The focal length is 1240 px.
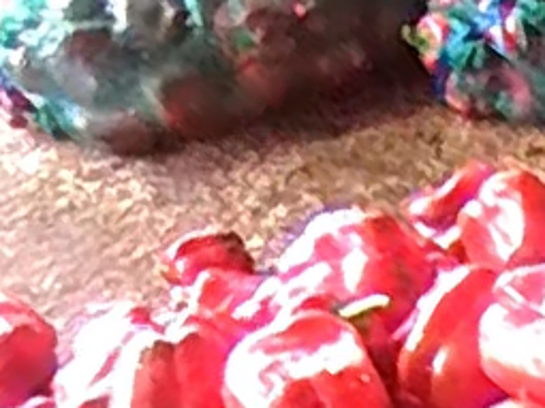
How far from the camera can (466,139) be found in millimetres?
1627

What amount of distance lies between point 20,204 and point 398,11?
58.3cm

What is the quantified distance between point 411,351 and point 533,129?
2.671 ft

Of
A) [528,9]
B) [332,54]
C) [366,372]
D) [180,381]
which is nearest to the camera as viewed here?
[366,372]

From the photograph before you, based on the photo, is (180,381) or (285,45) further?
(285,45)

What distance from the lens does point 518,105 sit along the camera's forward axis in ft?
5.25

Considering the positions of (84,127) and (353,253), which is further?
(84,127)

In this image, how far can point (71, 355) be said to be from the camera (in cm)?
124.0

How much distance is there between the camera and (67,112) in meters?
1.65

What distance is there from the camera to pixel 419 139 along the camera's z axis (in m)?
1.62

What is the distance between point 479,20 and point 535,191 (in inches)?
24.05

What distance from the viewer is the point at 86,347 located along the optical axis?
123.0cm

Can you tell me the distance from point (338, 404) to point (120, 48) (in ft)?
3.11

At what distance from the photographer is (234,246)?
4.525ft

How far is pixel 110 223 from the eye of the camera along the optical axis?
154.1cm

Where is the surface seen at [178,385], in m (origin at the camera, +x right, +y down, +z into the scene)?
(-0.066, 0.128, 0.877)

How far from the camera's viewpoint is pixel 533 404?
0.74 metres

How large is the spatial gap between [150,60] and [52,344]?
51.1cm

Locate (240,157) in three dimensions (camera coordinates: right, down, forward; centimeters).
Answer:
(-4.3, -6.3, 164.6)

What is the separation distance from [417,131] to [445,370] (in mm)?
816

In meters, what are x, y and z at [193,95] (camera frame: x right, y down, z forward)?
(-0.105, -0.145, 1.647)

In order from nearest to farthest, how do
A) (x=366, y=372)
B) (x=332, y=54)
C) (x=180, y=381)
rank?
(x=366, y=372), (x=180, y=381), (x=332, y=54)
